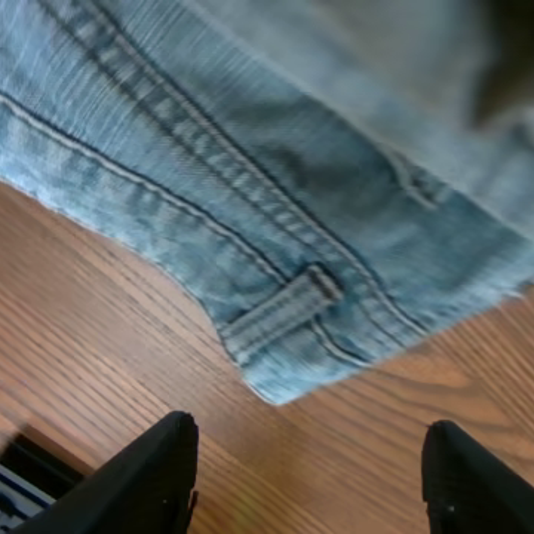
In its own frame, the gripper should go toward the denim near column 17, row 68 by 9.9 cm to the left and 6.2 cm up.
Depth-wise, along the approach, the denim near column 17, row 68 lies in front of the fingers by 10.2 cm.
